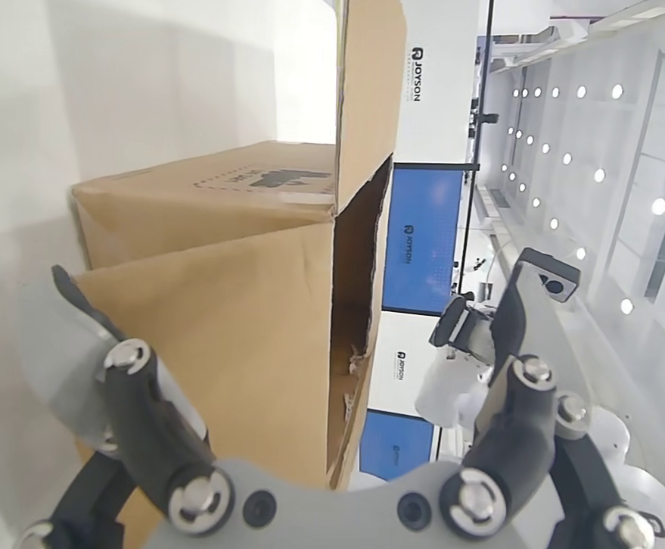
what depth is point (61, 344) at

8.4 cm

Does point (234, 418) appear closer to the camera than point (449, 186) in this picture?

yes

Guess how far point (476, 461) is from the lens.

7.1 cm

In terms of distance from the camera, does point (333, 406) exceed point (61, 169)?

yes

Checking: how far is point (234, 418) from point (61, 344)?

10.1 cm

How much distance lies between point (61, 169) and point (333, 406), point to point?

29.7 cm

